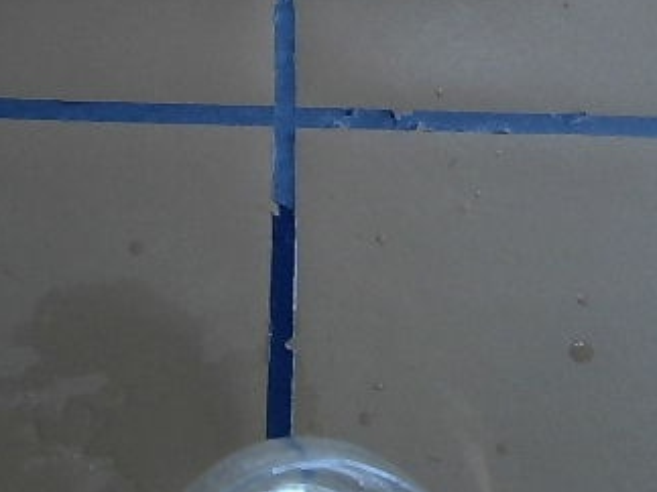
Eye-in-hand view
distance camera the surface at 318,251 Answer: ~40.6 centimeters.
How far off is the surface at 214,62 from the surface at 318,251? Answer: ~10.1 centimeters.
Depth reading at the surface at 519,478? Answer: ~38.8 centimeters.
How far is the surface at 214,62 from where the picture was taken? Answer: ~42.5 centimeters.
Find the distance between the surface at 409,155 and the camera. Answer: ~42.2 centimeters.
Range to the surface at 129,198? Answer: ~40.4 centimeters.
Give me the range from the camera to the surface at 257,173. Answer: ~41.2 centimeters.
